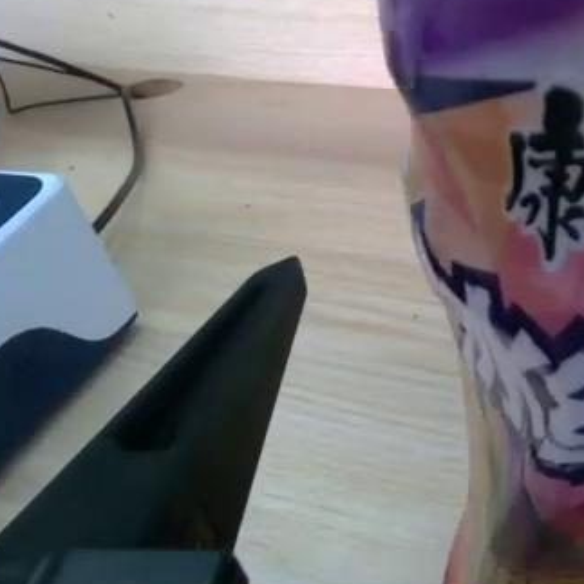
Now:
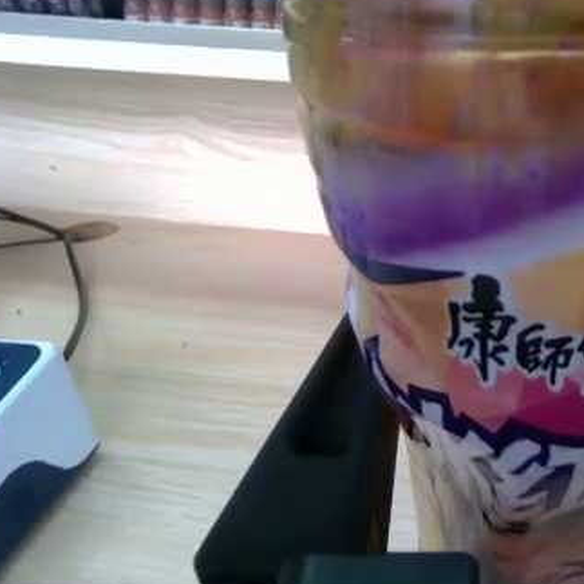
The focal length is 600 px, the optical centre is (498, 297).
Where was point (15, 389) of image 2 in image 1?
[4, 228]
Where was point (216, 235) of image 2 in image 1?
[287, 91]
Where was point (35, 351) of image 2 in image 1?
[35, 184]
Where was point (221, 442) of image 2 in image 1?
hidden
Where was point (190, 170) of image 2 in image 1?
[256, 12]
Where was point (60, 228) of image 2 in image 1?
[119, 83]
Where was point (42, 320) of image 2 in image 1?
[94, 177]
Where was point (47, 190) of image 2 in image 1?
[108, 43]
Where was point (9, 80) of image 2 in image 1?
out of view
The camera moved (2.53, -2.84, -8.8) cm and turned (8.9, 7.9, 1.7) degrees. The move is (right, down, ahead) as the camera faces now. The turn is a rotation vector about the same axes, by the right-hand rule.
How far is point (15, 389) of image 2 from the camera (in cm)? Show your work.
Same point in image 1: (4, 228)
Lens distortion: too large to triangulate
Depth by eye ~ 25.3 cm
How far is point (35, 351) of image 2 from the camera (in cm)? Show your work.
Same point in image 1: (35, 184)
Lens distortion: too large to triangulate
Depth by eye ~ 27.2 cm
